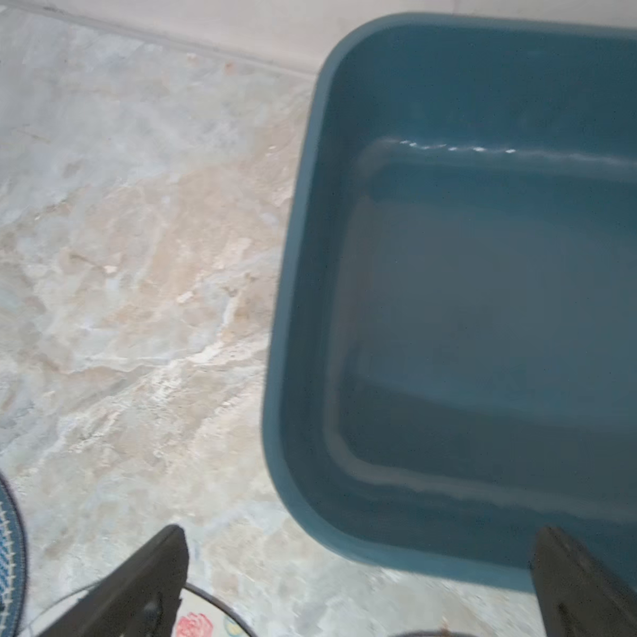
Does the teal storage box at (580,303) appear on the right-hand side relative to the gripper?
yes
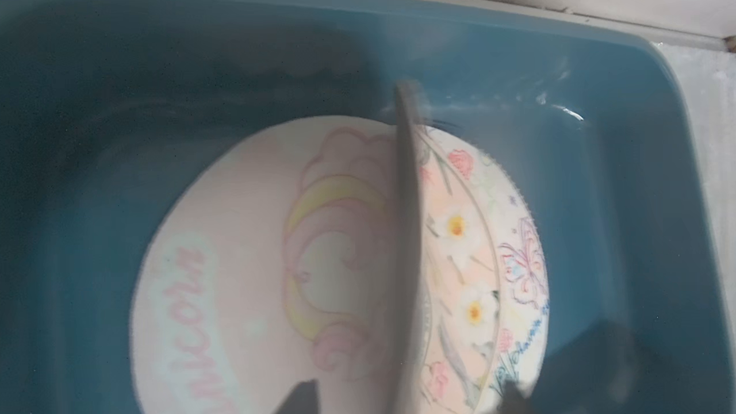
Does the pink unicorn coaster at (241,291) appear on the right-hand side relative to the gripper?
no
